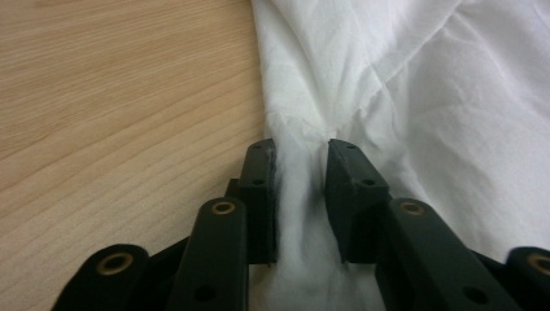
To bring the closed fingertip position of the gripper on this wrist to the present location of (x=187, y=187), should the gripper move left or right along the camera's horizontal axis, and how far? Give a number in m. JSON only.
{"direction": "left", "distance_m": 0.045}

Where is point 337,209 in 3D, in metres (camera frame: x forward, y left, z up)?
(0.088, -0.020, -0.017)

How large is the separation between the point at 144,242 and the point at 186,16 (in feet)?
0.429

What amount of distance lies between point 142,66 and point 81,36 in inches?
1.61

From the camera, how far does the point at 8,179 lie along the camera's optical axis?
10.9cm

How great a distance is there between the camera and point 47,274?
0.313 ft

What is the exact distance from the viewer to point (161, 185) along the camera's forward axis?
0.114 m

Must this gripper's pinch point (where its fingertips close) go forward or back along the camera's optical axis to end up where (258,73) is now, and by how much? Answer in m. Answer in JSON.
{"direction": "forward", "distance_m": 0.032}

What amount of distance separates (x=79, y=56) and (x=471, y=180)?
190 mm

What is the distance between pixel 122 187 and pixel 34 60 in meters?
0.088

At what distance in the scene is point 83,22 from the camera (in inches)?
6.11

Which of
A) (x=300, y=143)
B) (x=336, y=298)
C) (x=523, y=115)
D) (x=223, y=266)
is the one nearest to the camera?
(x=223, y=266)

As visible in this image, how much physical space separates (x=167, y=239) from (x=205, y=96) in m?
0.069

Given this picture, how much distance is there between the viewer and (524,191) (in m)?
0.110

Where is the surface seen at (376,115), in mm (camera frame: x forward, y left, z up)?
(129, -47, 18)

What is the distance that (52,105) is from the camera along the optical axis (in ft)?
0.416

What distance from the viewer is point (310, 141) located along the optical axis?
11.2cm

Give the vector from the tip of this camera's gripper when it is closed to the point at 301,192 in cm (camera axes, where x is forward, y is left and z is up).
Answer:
(-1.8, 0.1, -0.5)

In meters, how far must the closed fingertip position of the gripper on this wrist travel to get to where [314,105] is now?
0.035

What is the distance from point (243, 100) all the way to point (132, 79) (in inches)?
2.18

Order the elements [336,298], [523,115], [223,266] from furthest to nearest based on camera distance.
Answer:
[523,115], [336,298], [223,266]

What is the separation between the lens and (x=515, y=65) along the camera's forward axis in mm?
166

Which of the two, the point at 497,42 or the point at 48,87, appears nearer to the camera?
the point at 48,87

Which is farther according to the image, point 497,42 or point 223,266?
point 497,42

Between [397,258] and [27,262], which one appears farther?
[27,262]

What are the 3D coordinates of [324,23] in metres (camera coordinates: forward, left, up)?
(0.146, -0.026, 0.069)

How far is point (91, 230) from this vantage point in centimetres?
10.3
